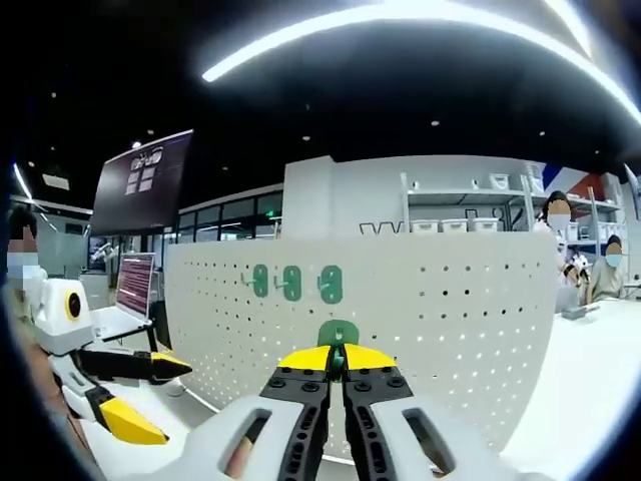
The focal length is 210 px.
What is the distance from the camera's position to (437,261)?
20.7 centimetres

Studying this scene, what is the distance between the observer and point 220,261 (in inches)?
12.08

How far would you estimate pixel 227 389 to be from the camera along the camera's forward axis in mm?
295

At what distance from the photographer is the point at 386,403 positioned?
0.053 metres

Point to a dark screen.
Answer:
[145, 180]

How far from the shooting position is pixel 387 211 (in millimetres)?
2709

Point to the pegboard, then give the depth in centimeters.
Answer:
(451, 321), 19.6 centimeters

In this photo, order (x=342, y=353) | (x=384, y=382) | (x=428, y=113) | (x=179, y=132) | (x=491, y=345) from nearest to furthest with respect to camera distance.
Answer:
(x=384, y=382), (x=342, y=353), (x=491, y=345), (x=179, y=132), (x=428, y=113)

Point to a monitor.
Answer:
[135,286]

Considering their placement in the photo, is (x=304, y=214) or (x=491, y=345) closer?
(x=491, y=345)

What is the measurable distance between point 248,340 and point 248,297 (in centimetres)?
6.9

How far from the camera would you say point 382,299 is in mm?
223

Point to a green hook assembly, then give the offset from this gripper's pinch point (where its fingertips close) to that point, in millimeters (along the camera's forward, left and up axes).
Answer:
[339, 334], offset (-5, 8, 2)

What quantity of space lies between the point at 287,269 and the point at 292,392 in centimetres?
20.8

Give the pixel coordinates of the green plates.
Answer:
(292, 283)

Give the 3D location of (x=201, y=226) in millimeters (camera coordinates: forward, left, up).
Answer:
(4286, 3075, 469)

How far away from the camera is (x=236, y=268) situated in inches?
11.54

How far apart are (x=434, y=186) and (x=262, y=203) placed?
2900 mm

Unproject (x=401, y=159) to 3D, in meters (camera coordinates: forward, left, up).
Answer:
(2.695, -0.957, 1.223)

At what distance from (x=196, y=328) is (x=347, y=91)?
2275mm

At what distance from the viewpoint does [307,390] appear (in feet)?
0.202

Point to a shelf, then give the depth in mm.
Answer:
(466, 192), 1904 mm

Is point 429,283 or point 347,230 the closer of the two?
point 429,283
